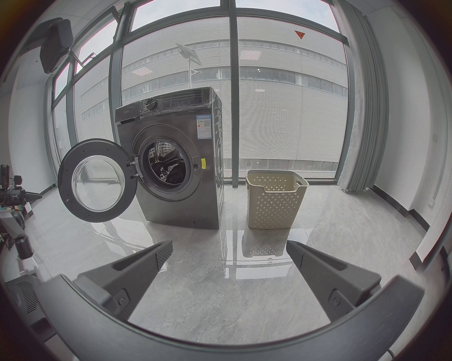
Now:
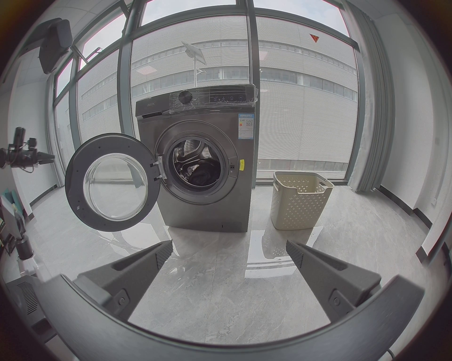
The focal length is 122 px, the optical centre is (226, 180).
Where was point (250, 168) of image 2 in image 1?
[211, 167]
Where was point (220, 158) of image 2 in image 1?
[184, 158]
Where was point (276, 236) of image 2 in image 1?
[249, 234]
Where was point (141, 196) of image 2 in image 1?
[119, 192]
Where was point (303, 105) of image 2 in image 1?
[286, 103]
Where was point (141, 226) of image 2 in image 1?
[126, 221]
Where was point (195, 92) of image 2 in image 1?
[159, 99]
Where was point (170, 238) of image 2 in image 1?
[148, 232]
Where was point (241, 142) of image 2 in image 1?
[201, 141]
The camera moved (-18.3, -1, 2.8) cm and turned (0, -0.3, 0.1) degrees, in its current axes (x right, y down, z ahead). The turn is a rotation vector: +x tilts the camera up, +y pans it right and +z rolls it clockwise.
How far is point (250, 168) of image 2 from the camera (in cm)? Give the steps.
In image 1: (211, 167)
Lens distortion: small
Corrected for the turn = (211, 167) rotated by (0, 0.3, -0.1) degrees = (212, 167)
Parallax in x = 212 - 250 = -38 px
Pixels from centre = 212 - 226 = -14 px
Depth = (focal length · move right - pixels from centre · move ahead) / parallax = (122 · (-18.3) - (-14) · 2.8) / (-38) = (-2232.6 - (-39.2)) / (-38) = -2193.4 / (-38) = 57.7 cm
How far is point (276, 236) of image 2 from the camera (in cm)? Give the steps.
In image 1: (249, 234)
Lens distortion: too large to triangulate
Estimated depth ≈ 73.6 cm
